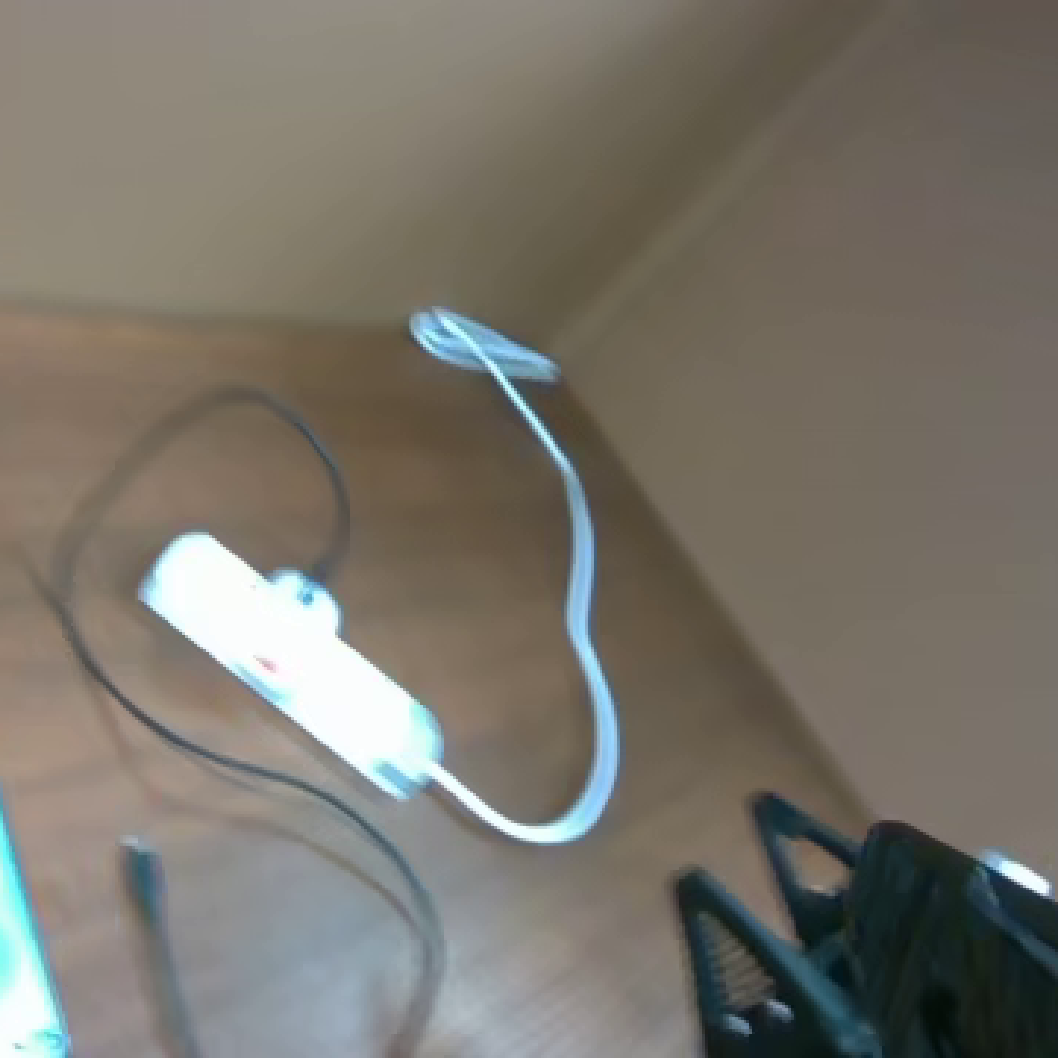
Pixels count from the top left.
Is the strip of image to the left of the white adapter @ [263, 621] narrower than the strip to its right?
yes
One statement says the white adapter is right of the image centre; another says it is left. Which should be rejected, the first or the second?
the first
